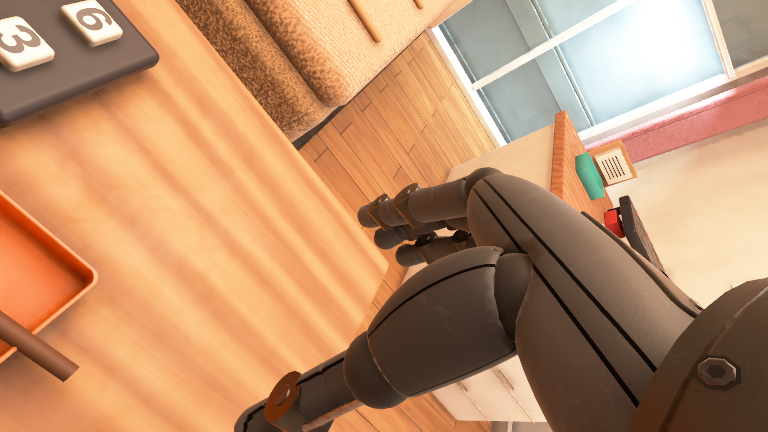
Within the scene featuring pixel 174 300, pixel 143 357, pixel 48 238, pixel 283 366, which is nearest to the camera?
pixel 48 238

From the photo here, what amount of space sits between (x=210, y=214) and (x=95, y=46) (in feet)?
0.580

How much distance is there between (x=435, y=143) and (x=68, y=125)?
230.6cm

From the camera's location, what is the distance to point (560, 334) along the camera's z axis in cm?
6.4

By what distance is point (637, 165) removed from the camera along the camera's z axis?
3.030 meters

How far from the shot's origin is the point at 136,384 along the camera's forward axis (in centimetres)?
31.8

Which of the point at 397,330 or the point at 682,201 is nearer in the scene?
the point at 397,330

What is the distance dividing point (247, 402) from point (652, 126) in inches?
124.94

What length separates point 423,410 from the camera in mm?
1675

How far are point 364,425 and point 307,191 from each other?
3.916 ft

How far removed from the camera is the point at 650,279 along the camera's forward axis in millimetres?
68

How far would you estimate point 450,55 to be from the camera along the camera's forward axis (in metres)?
3.047

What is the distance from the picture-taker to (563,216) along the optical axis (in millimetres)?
85

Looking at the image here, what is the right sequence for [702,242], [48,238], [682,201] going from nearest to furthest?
[48,238] → [702,242] → [682,201]

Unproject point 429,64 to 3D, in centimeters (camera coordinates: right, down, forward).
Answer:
(33.1, -110.2, 284.0)

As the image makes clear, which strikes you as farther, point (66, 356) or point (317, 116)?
point (317, 116)

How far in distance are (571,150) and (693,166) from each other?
1418 millimetres

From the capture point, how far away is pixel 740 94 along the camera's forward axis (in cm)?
243.0

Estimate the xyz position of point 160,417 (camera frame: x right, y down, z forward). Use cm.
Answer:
(-18.5, 16.7, 32.4)

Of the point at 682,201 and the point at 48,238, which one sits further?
the point at 682,201

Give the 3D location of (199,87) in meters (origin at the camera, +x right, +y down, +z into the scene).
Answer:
(-0.212, -0.147, 0.448)

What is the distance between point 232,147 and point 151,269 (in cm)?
16.9

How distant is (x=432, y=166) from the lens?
2402mm
